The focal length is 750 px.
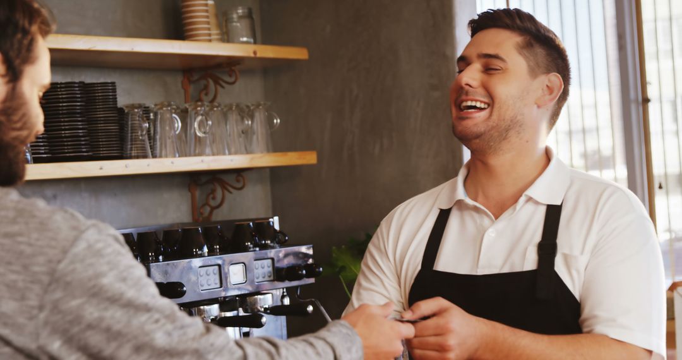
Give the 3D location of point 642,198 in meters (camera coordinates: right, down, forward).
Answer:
(1.06, 0.07, 2.63)

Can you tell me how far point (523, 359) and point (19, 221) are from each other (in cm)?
94

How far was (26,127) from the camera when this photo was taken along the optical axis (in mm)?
975

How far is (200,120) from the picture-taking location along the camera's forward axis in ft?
9.18

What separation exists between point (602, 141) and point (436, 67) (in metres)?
0.66

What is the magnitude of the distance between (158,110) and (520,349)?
1741 mm

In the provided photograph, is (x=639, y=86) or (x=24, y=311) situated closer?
(x=24, y=311)

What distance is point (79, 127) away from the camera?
2529mm

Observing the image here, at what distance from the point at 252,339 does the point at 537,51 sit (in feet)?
3.47

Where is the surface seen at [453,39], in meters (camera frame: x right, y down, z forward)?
(0.42, -0.52, 2.76)

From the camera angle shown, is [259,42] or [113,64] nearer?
[113,64]

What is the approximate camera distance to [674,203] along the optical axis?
2578 mm

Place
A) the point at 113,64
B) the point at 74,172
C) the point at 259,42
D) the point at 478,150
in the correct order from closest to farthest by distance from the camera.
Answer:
1. the point at 478,150
2. the point at 74,172
3. the point at 113,64
4. the point at 259,42

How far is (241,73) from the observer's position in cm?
340

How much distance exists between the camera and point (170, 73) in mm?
3154

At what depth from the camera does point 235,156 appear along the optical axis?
2830 mm

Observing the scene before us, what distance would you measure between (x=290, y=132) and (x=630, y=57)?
1.51m

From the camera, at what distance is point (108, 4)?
3.00m

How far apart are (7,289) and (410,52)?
225 cm

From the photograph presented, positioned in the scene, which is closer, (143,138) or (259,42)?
(143,138)

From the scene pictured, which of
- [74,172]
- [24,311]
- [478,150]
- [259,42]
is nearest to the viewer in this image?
[24,311]

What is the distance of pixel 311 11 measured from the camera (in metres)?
3.30

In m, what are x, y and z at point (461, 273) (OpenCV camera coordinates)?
(0.26, 0.20, 1.61)
